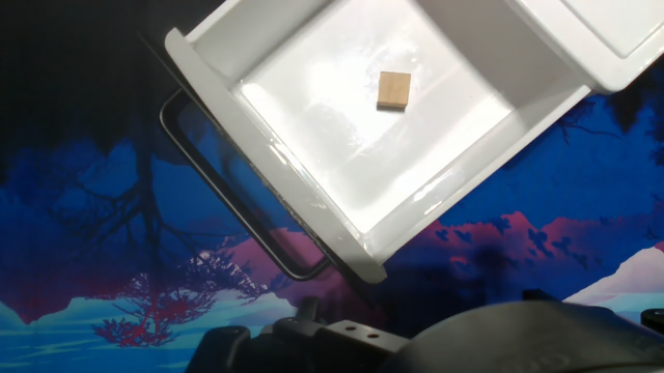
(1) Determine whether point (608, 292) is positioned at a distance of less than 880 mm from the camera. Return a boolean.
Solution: True
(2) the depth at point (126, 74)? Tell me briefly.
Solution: Its depth is about 423 mm.
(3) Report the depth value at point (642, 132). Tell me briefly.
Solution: Depth: 424 mm.
